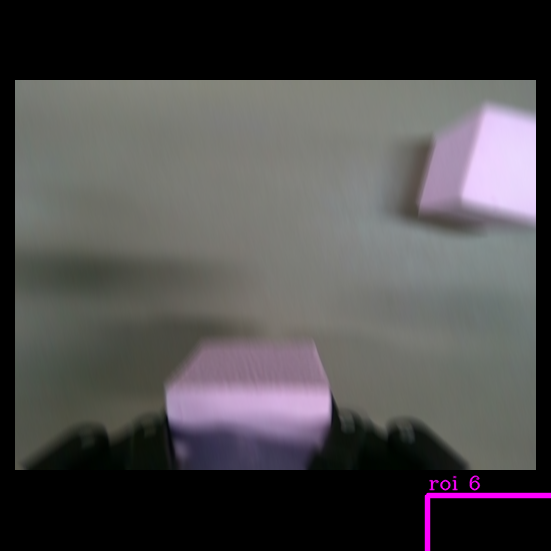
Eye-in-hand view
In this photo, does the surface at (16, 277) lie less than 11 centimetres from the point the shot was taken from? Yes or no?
No
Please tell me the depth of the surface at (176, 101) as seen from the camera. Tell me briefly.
Roughly 24.8 centimetres.
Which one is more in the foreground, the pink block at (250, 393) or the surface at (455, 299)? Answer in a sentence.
The pink block at (250, 393) is closer to the camera.
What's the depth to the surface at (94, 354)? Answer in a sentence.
It's about 26.9 centimetres away.
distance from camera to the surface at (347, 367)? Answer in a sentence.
It's roughly 26.8 centimetres from the lens.
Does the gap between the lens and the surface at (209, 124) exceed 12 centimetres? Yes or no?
Yes
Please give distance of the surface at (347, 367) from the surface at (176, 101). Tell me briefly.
Roughly 25.9 centimetres in a straight line.
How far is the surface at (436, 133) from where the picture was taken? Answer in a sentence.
Its depth is about 24.8 centimetres.
